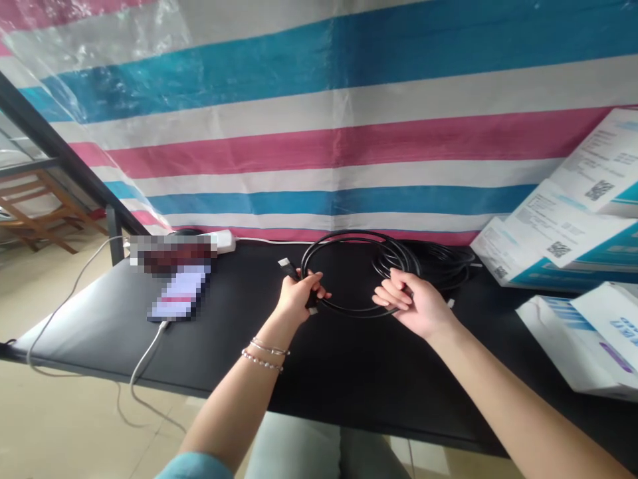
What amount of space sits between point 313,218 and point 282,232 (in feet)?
0.33

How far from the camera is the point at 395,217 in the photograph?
1.553 feet

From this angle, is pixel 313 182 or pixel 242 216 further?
pixel 242 216

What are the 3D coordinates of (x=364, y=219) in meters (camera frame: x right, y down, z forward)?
(0.097, -0.059, 0.474)

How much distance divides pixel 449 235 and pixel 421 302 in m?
0.31

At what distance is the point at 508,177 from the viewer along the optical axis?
37.5cm

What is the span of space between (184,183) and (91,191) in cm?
24.5

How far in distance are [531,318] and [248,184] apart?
0.53 meters

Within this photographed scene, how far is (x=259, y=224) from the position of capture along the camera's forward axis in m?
0.51

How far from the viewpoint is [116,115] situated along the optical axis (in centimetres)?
28.8

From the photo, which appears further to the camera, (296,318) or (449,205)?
(449,205)

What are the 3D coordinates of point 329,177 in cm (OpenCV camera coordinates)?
(1.6, -14.8, 38.3)

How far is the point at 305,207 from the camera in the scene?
0.45 m

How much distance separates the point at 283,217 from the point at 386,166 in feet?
0.81

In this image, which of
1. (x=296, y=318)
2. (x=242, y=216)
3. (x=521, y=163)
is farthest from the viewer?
(x=242, y=216)

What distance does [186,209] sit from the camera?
18.72 inches

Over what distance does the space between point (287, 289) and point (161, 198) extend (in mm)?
425

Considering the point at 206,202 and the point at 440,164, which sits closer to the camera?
the point at 440,164

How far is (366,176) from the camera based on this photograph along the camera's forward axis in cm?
38.8

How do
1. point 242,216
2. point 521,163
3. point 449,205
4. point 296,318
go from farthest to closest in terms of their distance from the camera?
1. point 242,216
2. point 449,205
3. point 521,163
4. point 296,318

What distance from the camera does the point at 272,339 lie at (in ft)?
0.84

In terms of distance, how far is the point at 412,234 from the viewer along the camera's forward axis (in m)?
0.49

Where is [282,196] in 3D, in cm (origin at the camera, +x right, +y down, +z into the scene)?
(-7.8, -12.0, 42.6)
